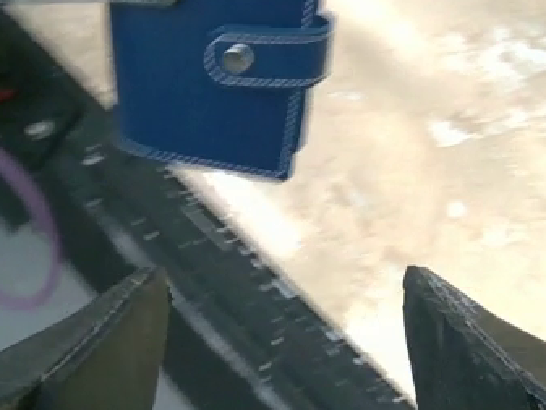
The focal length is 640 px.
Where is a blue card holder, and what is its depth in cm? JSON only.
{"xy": [216, 70], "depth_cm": 22.9}
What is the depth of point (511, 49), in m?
0.382
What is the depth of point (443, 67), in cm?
39.6
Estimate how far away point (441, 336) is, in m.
0.112
